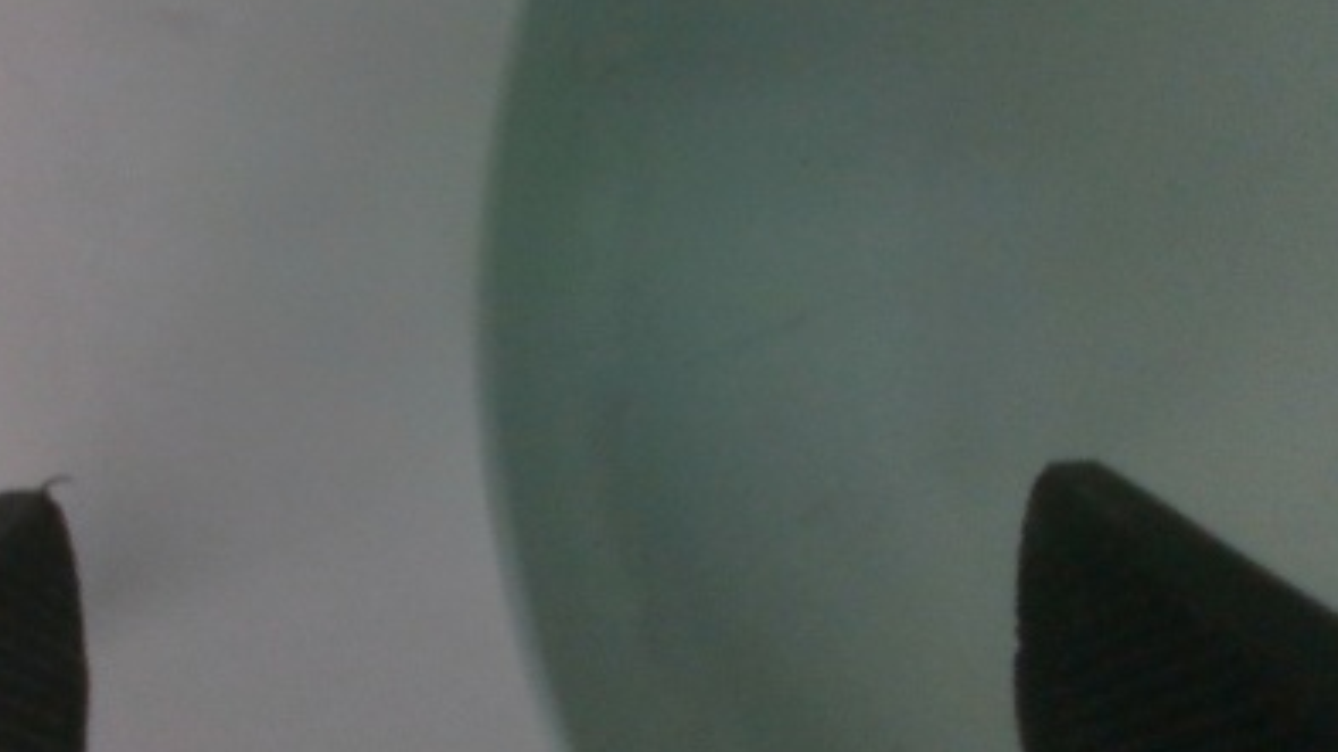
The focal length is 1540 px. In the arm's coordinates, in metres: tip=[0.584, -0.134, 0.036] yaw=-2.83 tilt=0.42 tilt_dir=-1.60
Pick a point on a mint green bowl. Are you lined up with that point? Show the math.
Mint green bowl: at (1046, 148)
Spot straight below the gripper: (524, 526)
Error right in the picture ≈ 0.051 m
Error up in the picture ≈ 0.031 m
Picture right, in the arm's axes = (cos(yaw), sin(yaw)) = (cos(-2.83), sin(-2.83)) = (-0.952, -0.307)
Picture up, in the arm's axes = (-sin(yaw), cos(yaw)) = (0.307, -0.952)
Move = error right × picture right + error up × picture up = 0.051 × (-0.952, -0.307) + 0.031 × (0.307, -0.952) = (-0.039, -0.045) m
Target = tip + move = (0.584, -0.134) + (-0.039, -0.045) = (0.545, -0.179) m
Length of the move = √((-0.039)² + (-0.045)²) = 0.060 m
Lined up (within 0.02 m)? 0.060 ≥ 0.02, so no
